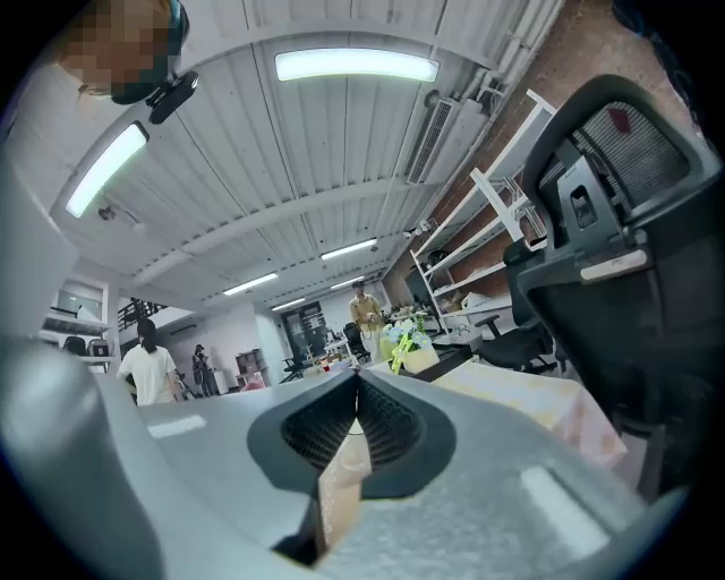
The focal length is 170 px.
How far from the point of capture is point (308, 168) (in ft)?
5.722

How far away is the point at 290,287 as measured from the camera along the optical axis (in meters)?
4.976

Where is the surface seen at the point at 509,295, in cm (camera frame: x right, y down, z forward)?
(190.6, 10.8, 180.2)

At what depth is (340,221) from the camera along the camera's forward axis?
3013 mm

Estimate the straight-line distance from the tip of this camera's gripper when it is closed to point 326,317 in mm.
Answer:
5278

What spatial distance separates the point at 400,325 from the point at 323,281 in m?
4.936

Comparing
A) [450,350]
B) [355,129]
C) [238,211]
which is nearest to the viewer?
[450,350]

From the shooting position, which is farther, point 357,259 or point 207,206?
point 357,259

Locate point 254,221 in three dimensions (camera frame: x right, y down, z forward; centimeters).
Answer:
(-142.6, -87.6, 201.0)

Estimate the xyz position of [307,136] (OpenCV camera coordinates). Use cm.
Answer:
(-53.4, -151.3, 136.1)

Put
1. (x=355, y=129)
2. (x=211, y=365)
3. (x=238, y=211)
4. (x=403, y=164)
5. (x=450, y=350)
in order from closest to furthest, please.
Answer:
(x=450, y=350)
(x=355, y=129)
(x=238, y=211)
(x=403, y=164)
(x=211, y=365)

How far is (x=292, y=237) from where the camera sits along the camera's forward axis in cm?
292.8

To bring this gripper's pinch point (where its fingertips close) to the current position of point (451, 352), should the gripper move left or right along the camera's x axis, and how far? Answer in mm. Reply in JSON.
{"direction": "right", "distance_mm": 316}

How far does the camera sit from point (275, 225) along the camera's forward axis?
246.0cm

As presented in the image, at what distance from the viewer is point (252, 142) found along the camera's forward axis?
1177mm

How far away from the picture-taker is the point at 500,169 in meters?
1.201

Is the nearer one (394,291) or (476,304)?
(476,304)

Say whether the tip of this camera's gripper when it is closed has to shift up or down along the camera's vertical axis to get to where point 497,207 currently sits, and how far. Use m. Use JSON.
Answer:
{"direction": "up", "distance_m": 0.814}

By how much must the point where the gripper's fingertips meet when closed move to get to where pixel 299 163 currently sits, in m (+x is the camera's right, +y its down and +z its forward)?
(-0.683, -1.446, 1.535)

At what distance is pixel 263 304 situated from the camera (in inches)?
196.96

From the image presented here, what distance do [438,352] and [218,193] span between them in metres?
2.516

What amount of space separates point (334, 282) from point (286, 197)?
3.418 m

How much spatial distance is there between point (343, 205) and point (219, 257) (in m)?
2.363

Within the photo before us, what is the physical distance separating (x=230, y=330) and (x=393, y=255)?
5327mm

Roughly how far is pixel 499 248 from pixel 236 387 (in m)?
6.597

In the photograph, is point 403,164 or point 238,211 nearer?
point 238,211

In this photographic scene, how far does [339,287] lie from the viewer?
540.2cm
